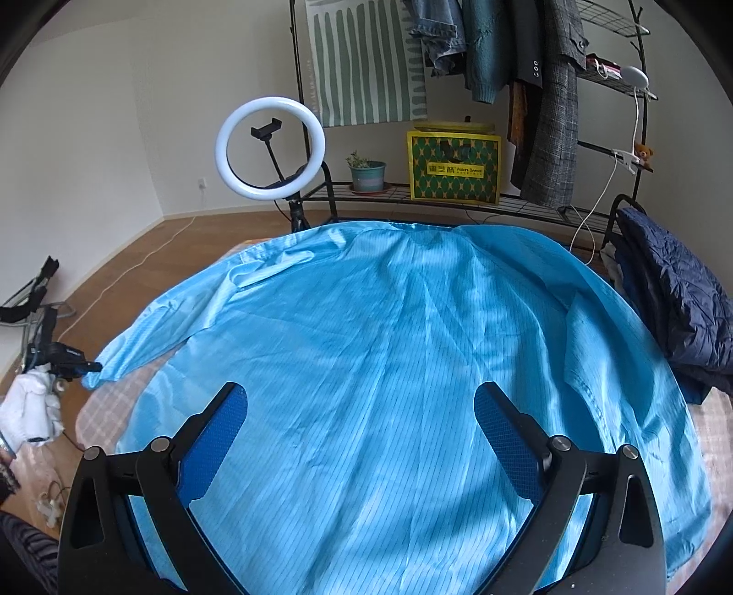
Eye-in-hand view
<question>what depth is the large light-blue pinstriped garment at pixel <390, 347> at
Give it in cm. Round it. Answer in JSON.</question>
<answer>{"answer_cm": 33}</answer>
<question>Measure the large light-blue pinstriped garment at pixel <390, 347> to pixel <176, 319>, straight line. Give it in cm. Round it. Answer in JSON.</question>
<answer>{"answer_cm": 42}</answer>
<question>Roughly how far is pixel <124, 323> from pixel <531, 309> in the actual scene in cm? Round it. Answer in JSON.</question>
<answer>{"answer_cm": 153}</answer>
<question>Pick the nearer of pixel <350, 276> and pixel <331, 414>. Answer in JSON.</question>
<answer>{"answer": "pixel <331, 414>"}</answer>
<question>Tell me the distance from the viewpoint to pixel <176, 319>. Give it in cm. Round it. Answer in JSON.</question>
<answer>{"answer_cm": 47}</answer>
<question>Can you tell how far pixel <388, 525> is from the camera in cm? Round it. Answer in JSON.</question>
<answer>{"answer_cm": 18}</answer>
